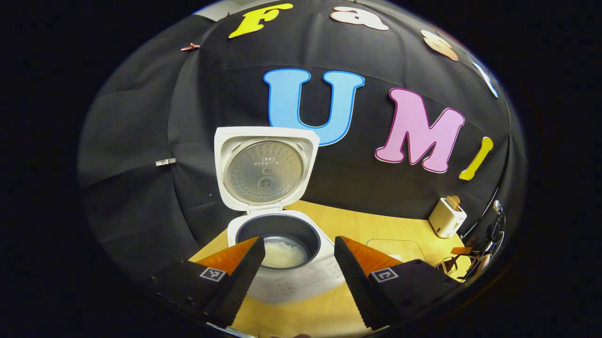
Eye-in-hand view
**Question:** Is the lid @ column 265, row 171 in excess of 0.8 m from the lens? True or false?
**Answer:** false

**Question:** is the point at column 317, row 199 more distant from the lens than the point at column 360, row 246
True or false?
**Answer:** true

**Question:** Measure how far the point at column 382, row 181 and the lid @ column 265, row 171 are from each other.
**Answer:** ~0.450 m

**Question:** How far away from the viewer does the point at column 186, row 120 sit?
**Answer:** ~0.502 m

